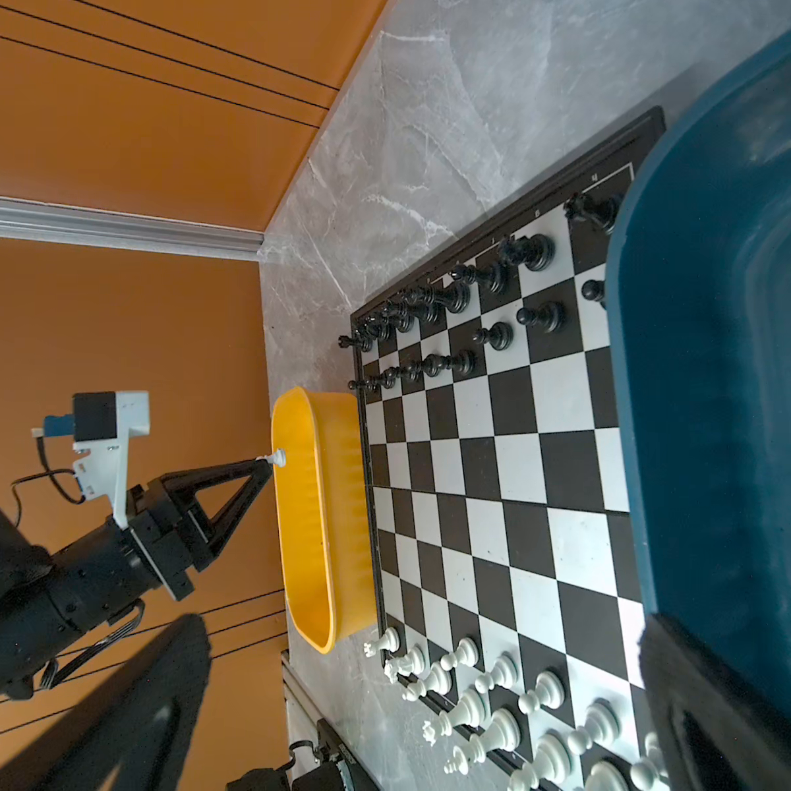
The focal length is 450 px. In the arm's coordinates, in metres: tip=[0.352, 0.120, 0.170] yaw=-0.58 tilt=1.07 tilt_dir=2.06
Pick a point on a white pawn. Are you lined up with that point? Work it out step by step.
White pawn: pixel (548, 690)
Going straight down, the gripper lands at: (669, 539)
Error right in the image: about -0.079 m
Error up in the image: about -0.106 m
Image right, in the arm's axes = (cos(yaw), sin(yaw)) = (cos(-0.58), sin(-0.58)) = (0.836, -0.548)
Image up, in the arm's axes = (-sin(yaw), cos(yaw)) = (0.548, 0.836)
Move = error right * image right + error up * image up = -0.079 * (0.836, -0.548) + (-0.106) * (0.548, 0.836) = (-0.124, -0.045) m
New position = tip + move = (0.352, 0.120) + (-0.124, -0.045) = (0.228, 0.075) m
Distance to move = sqrt((-0.124)^2 + (-0.045)^2) = 0.132 m
Lined up (within 0.02 m)? 0.132 >= 0.02, so no
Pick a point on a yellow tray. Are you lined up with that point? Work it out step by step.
Yellow tray: pixel (320, 482)
Going straight down, the gripper lands at: (669, 539)
Error right in the image: about -0.318 m
Error up in the image: about -0.047 m (measured parallel to the ground, though from here the point appears above the landing spot)
Image right, in the arm's axes = (cos(yaw), sin(yaw)) = (cos(-0.58), sin(-0.58)) = (0.836, -0.548)
Image up, in the arm's axes = (-sin(yaw), cos(yaw)) = (0.548, 0.836)
Move = error right * image right + error up * image up = -0.318 * (0.836, -0.548) + (-0.047) * (0.548, 0.836) = (-0.292, 0.135) m
New position = tip + move = (0.352, 0.120) + (-0.292, 0.135) = (0.060, 0.255) m
Distance to move = sqrt((-0.292)^2 + 0.135^2) = 0.322 m
Lined up (within 0.02 m)? 0.322 >= 0.02, so no
